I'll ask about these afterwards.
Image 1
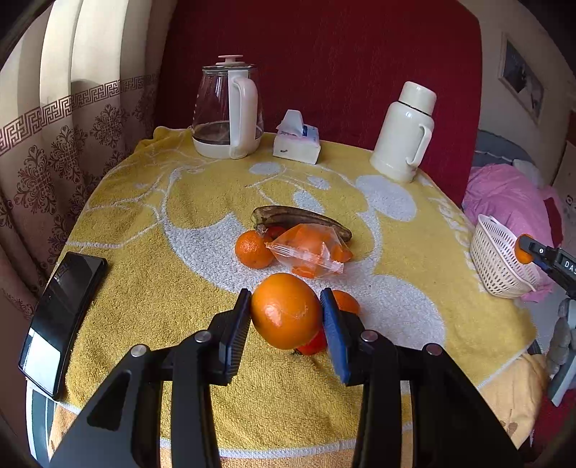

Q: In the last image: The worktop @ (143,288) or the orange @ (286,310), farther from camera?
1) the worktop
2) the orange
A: 1
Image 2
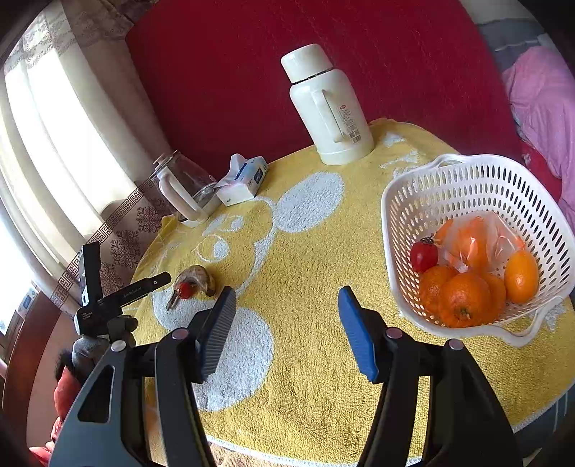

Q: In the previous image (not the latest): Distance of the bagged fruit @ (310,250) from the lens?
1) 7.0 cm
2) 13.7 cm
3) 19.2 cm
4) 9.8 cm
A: 3
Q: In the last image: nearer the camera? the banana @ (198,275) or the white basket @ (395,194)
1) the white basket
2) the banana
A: 1
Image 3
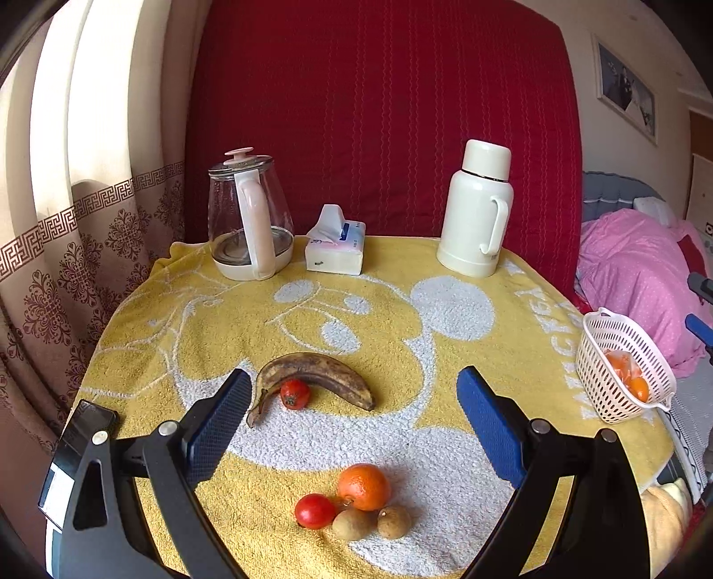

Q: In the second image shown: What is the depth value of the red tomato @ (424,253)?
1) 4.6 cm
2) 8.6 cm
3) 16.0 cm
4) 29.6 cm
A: 3
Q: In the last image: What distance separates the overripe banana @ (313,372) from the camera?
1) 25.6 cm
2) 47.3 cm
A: 1
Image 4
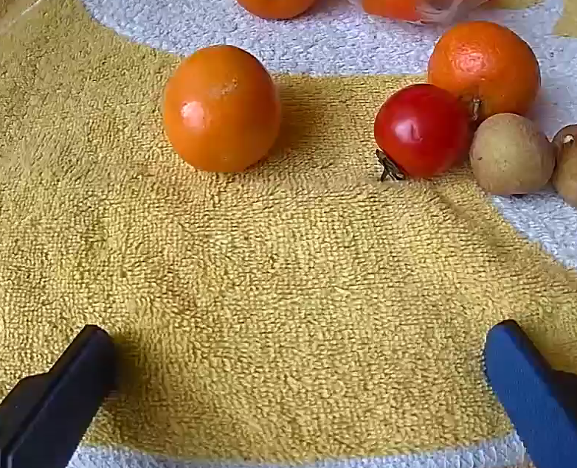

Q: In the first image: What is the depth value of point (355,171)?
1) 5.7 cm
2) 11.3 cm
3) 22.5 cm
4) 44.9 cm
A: 4
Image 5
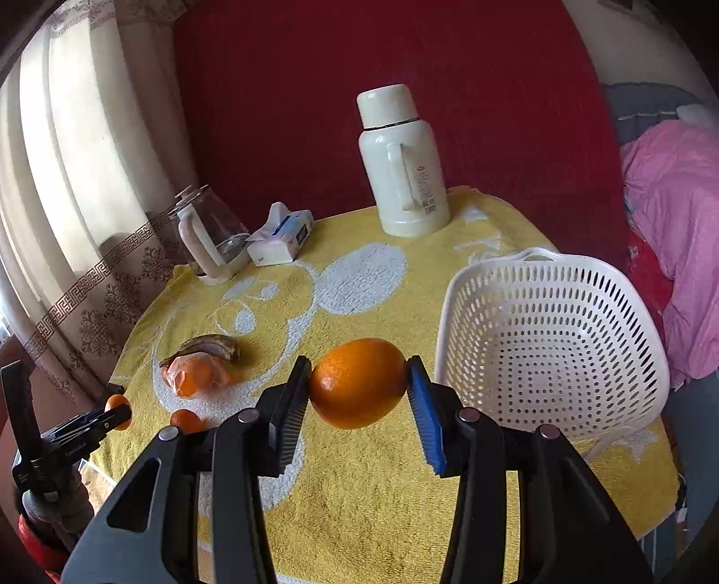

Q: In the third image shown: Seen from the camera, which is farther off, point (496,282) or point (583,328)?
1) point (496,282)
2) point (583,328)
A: 1
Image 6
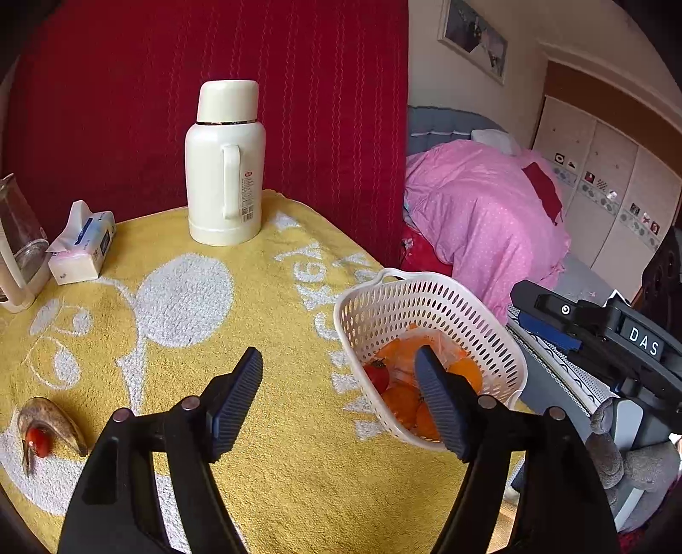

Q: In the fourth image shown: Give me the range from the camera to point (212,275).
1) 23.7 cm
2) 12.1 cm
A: 2
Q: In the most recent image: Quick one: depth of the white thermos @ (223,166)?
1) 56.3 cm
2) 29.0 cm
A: 2
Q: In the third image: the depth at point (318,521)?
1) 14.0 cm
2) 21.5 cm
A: 1
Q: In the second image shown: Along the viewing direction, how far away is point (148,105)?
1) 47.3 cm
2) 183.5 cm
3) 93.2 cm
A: 3
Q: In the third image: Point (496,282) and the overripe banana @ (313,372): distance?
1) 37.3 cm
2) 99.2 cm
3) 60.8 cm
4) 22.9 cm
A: 1
